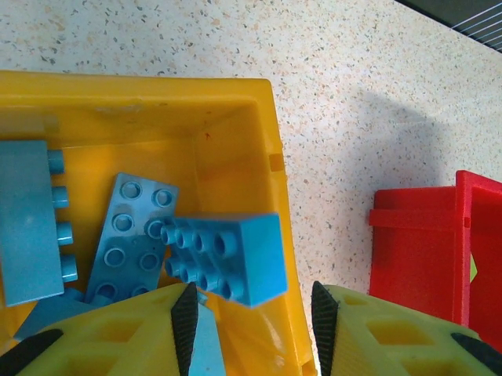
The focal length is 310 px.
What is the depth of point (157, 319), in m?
0.066
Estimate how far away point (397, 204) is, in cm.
24.6
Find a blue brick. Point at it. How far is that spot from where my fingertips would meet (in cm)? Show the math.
Where the fingertips would meet: pixel (255, 299), depth ≈ 9.3 cm
Blue brick: pixel (131, 250), depth ≈ 14.7 cm
Forward = object depth − fingertip depth = 14.7 − 9.3 = 5.4 cm
Right of the fingertips ≈ -5.9 cm
Down from the fingertips ≈ -0.4 cm
Total distance = √(forward² + right² + down²) = √(5.4² + (-5.9)² + (-0.4)²) = 8.0 cm
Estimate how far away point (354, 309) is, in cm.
7.1
